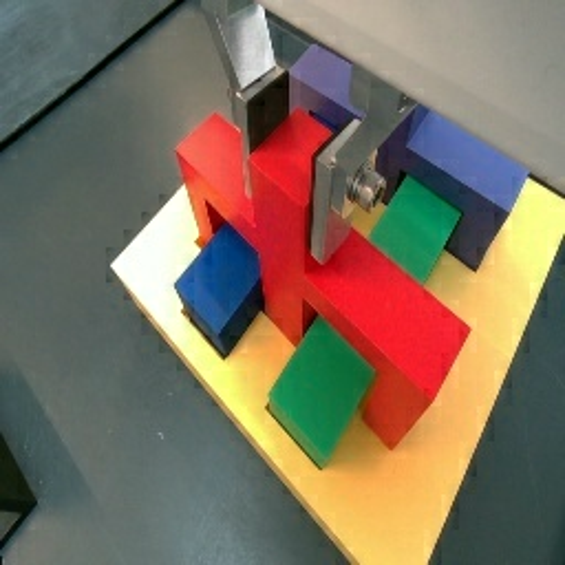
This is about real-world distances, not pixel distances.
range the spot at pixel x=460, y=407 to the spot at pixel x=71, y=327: 0.286m.
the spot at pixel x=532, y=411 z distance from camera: 0.240m.
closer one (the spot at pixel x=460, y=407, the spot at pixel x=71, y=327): The spot at pixel x=460, y=407.
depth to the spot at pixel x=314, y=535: 0.219m.
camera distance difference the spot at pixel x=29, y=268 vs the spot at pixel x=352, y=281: 0.156m.
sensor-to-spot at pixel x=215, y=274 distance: 0.197m.
